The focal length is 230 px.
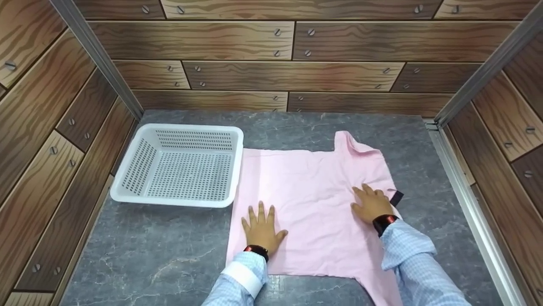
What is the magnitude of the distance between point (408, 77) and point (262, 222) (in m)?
0.661

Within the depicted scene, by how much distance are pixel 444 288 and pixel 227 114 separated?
778mm

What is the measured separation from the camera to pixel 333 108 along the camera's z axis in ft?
2.916

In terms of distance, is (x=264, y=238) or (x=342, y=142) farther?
(x=342, y=142)

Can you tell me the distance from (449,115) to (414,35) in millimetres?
405

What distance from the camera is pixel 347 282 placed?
59.5 centimetres

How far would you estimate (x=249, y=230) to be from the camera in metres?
0.635

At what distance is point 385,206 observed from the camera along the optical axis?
62.2cm

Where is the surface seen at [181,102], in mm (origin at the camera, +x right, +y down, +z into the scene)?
(-319, -177, 908)

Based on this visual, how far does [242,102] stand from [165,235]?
0.524 metres

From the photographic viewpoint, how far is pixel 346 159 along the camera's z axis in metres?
0.784

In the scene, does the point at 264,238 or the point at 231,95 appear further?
the point at 231,95

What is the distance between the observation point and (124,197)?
63.0 centimetres

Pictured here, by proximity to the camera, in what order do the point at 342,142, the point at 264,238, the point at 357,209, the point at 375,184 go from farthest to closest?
the point at 342,142 > the point at 375,184 > the point at 357,209 > the point at 264,238

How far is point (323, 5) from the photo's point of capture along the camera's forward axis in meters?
0.587

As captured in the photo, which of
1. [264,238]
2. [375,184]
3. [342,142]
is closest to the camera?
[264,238]

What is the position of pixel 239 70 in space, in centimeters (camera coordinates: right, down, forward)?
(-7.6, -25.6, 76.1)

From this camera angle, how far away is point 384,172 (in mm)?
751

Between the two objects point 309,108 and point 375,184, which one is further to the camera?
point 309,108

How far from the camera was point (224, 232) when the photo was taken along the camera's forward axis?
67.0cm

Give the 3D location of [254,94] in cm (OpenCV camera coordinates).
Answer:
(-3.2, -19.8, 85.8)

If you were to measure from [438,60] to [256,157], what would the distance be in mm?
634

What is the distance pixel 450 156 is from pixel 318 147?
1.584 ft
